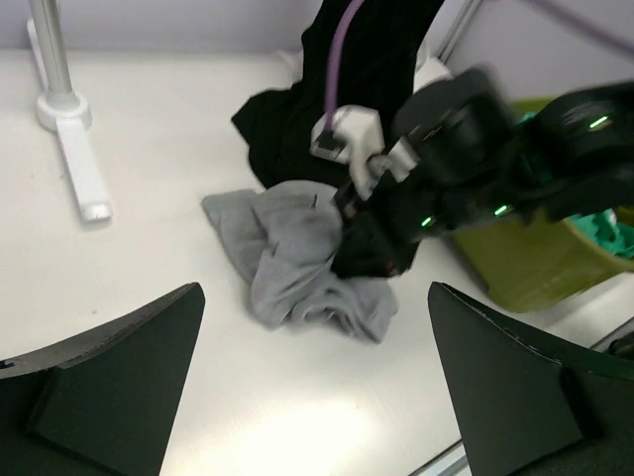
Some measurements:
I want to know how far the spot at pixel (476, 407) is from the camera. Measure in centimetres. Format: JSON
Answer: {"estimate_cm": 10.6}
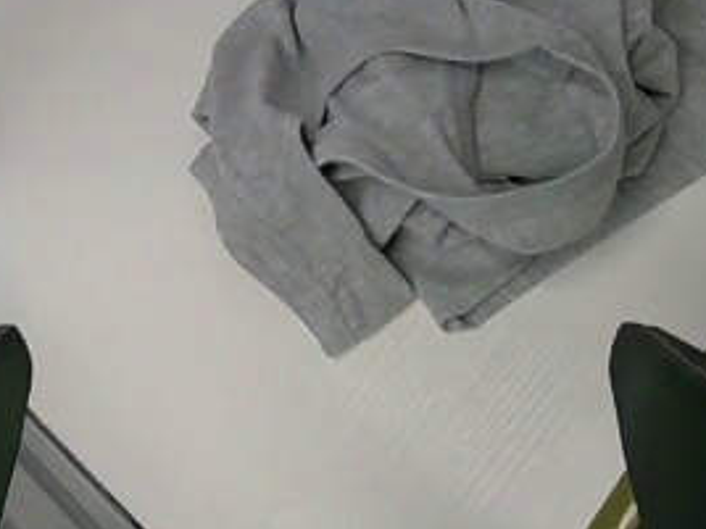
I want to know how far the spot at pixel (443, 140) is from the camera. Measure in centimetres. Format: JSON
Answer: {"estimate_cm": 38.6}
